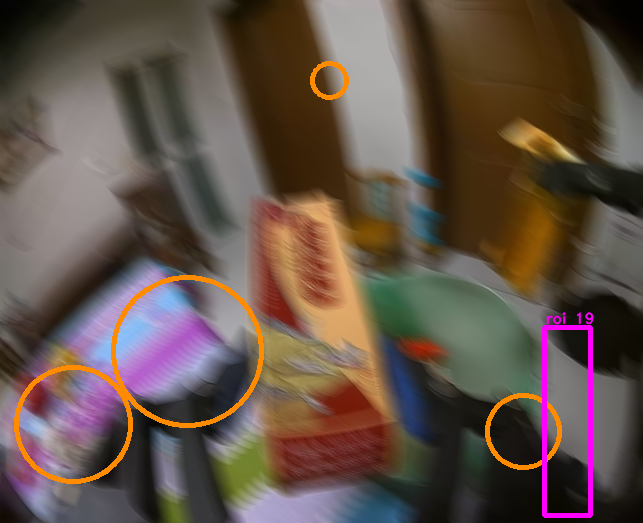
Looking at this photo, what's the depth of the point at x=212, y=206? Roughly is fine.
2.2 m
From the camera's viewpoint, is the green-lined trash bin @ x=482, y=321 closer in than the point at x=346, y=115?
Yes
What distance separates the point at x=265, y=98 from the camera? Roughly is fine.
1.5 m
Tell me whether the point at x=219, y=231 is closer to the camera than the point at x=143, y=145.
No
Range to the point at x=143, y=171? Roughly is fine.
1.5 m
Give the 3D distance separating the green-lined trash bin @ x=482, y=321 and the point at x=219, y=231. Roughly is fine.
2.5 m
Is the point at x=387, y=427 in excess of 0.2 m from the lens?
No
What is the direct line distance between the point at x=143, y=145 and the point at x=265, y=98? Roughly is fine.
1.1 m
